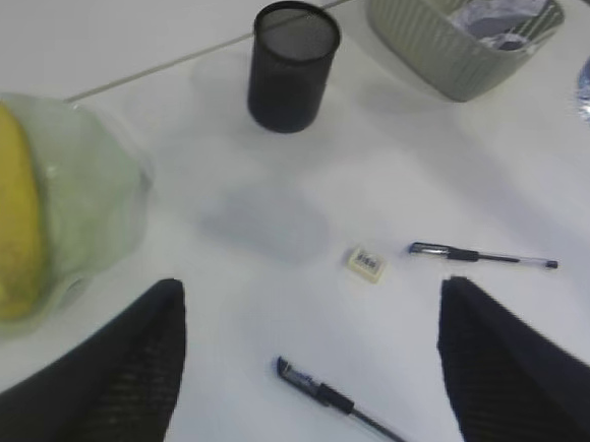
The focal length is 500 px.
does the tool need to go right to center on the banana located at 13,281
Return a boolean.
false
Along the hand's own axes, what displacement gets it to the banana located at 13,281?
left 19.8 cm, then down 10.7 cm, then forward 18.9 cm
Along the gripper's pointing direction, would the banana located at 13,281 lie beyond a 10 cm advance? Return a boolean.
true
